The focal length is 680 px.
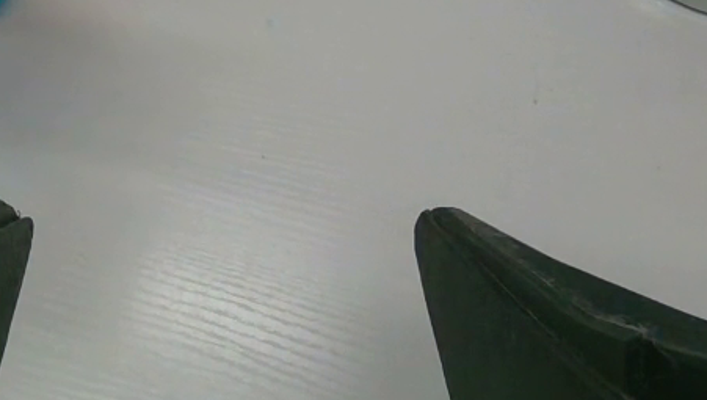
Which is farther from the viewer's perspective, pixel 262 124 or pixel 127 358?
pixel 262 124

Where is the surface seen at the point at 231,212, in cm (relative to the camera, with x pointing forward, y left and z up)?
(31.8, 5.8, -0.6)

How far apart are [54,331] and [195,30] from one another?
0.557 ft

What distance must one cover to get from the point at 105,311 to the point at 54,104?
0.114m

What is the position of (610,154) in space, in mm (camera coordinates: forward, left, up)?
(344, -119, 22)

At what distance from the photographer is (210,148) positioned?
0.328m

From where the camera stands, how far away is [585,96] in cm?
35.4

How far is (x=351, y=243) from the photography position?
31.8 cm

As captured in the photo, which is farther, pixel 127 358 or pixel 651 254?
pixel 651 254

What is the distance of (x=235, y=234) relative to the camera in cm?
31.5

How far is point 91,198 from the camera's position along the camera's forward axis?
31.5 cm

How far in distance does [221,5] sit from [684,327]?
0.311 meters

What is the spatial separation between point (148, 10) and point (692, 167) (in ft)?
0.922

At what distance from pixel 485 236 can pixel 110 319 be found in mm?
219

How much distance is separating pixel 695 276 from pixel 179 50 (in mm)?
263

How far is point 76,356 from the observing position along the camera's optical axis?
28.9cm

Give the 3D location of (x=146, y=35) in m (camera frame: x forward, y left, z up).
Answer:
(0.348, 0.112, 0.089)

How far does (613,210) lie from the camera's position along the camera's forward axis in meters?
0.333

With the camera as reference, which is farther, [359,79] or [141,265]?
[359,79]

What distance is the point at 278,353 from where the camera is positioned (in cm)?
29.8

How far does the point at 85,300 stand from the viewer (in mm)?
298
